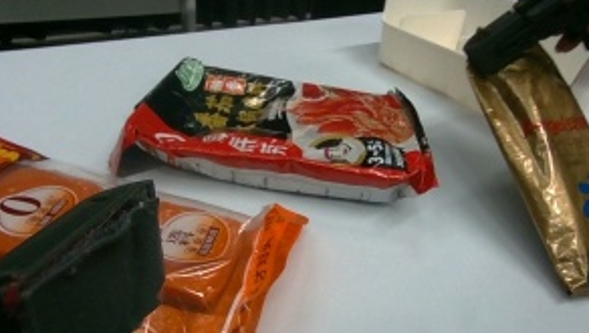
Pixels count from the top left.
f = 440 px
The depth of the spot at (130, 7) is 175.9cm.
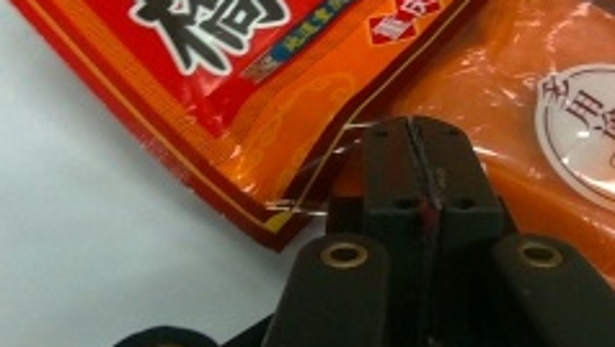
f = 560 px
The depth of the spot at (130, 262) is 11.4cm.
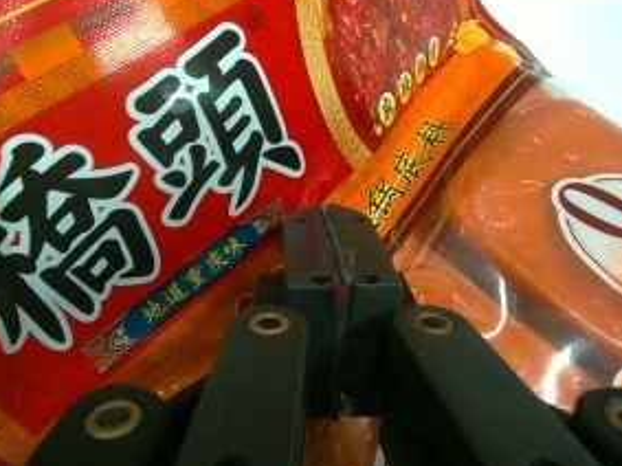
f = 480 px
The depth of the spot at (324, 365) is 7.7cm.
